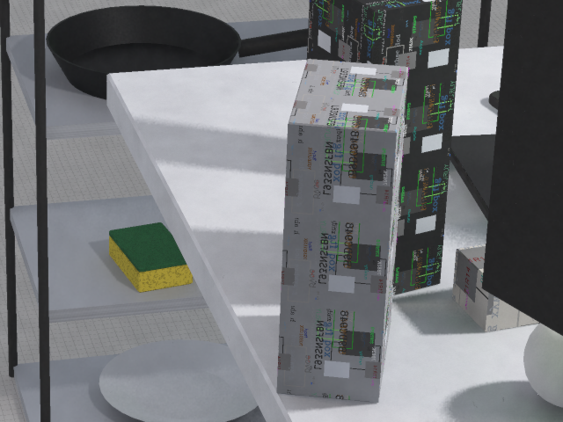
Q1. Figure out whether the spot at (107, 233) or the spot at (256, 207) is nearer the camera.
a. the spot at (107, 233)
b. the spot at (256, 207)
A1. b.

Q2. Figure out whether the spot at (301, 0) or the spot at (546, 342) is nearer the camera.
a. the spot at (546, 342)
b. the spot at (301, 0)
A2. a.

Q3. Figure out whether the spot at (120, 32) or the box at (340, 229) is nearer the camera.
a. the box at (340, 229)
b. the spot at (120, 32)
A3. a.

